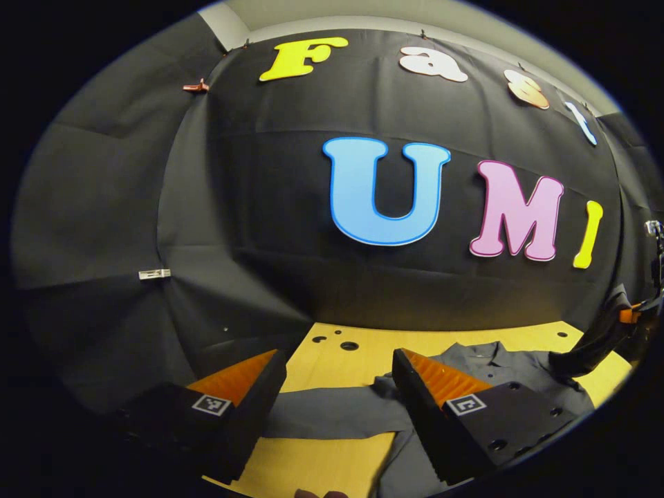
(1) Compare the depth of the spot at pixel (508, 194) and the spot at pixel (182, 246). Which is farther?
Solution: The spot at pixel (182, 246) lies farther out.
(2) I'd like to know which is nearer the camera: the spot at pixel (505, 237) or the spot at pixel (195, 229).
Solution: The spot at pixel (505, 237).
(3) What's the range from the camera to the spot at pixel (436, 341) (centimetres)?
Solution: The camera is 27.7cm from the spot at pixel (436, 341).
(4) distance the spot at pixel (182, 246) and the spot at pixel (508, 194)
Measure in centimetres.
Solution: The distance is about 44.9cm.
